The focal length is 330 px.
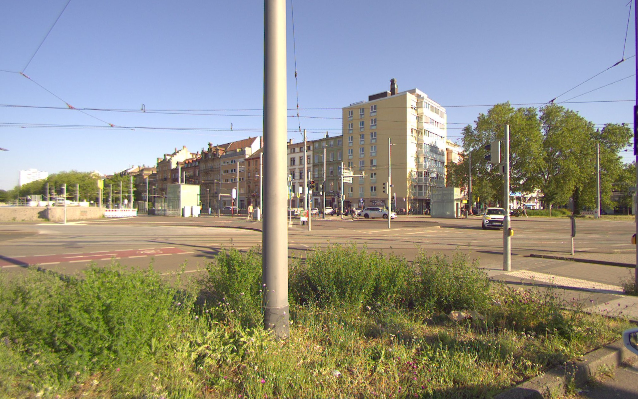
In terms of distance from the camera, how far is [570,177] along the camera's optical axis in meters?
55.8

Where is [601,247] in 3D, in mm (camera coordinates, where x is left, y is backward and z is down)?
(-10054, -11762, 1591)

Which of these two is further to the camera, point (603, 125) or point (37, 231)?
point (603, 125)

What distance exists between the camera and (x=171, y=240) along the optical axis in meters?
13.9

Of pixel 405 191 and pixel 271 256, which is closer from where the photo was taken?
pixel 271 256

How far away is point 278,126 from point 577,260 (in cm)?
976

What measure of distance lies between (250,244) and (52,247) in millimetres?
10738

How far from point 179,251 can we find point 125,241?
4511 mm

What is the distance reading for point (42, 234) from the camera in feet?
53.5

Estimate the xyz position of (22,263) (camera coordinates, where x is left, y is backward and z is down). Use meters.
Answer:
(7.56, -8.28, 1.49)

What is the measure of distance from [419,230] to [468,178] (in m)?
43.2

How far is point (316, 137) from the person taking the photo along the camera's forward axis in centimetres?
7755

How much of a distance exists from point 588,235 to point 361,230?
11.4 m

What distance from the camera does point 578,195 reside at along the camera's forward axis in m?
65.8

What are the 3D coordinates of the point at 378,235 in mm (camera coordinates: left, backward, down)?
(-2807, -16095, 1589)

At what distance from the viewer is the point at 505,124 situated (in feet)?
26.7

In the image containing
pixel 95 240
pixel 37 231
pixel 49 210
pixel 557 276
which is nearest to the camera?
pixel 557 276

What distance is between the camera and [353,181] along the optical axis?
70.9 meters

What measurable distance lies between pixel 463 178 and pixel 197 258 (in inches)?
2350

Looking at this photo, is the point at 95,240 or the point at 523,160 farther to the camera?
the point at 523,160

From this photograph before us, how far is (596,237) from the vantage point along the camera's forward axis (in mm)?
15492

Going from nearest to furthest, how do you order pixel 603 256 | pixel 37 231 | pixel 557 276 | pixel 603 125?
pixel 557 276
pixel 603 256
pixel 37 231
pixel 603 125

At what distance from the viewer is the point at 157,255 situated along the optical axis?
9638mm
